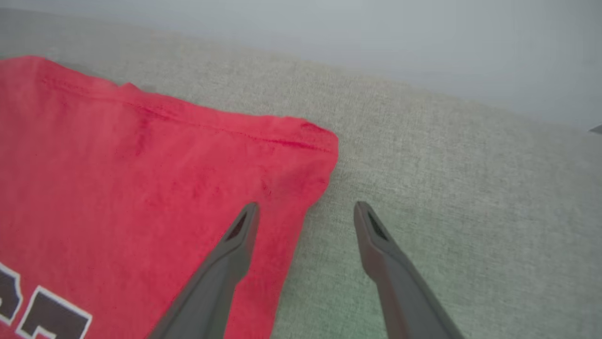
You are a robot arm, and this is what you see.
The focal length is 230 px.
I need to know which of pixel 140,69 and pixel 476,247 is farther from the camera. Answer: pixel 140,69
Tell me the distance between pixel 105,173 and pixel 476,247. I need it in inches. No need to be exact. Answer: 11 inches
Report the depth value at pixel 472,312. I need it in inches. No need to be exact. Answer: 6 inches
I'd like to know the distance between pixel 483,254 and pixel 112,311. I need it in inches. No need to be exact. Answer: 10 inches
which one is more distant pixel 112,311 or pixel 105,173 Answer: pixel 105,173
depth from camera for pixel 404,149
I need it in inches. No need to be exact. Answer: 7 inches
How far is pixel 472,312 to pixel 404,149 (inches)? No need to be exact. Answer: 5 inches
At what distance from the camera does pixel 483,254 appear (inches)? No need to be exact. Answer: 6 inches
